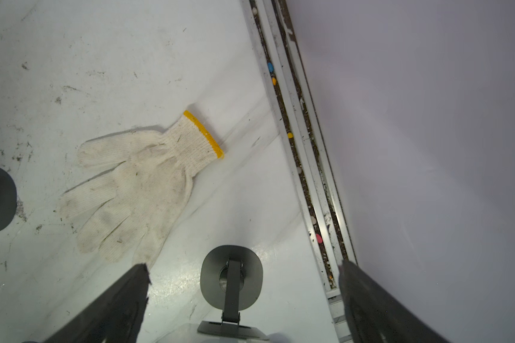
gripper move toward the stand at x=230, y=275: 1.3 centimetres left, 13.2 centimetres down, 9.3 centimetres forward
